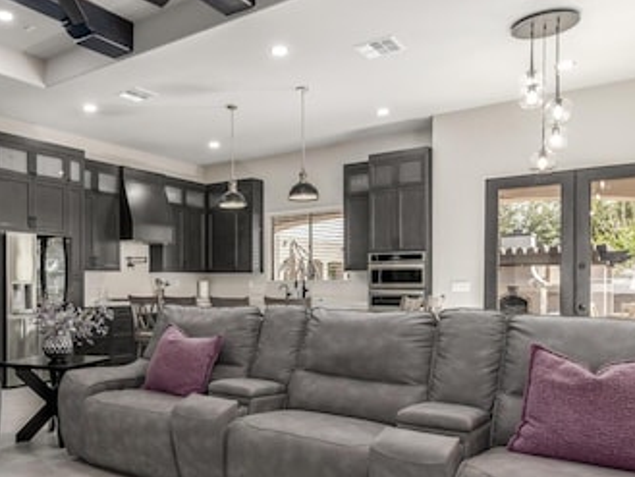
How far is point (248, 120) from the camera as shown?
6.92 m

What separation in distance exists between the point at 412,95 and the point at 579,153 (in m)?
1.68

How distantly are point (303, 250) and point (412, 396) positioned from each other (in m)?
5.79

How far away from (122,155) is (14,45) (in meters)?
3.01

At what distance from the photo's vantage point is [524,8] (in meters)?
4.45

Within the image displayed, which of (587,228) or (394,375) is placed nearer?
(394,375)

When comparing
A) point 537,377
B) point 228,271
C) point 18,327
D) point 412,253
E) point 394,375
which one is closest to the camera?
point 537,377

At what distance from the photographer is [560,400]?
8.19ft

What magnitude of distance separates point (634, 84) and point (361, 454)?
5.05 metres

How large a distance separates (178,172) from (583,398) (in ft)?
24.7

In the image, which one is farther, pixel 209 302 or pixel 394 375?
pixel 209 302

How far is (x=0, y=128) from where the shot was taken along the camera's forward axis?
631 centimetres

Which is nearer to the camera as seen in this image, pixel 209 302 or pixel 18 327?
pixel 18 327

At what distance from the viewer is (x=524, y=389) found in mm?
2769

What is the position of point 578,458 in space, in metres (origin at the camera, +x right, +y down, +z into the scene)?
(0.97, 0.85, 2.39)

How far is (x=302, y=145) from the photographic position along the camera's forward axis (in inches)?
325

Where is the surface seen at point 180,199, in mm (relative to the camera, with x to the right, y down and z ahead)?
(-2072, -572, 8626)

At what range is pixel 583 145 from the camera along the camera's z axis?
630 cm

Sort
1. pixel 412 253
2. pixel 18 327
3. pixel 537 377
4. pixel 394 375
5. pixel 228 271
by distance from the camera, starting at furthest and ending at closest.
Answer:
pixel 228 271, pixel 412 253, pixel 18 327, pixel 394 375, pixel 537 377

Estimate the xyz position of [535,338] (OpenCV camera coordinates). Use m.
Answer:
(0.95, 0.46, 2.83)

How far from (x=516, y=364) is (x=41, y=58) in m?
4.93

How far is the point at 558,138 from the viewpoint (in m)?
4.45

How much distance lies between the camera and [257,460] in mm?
2749
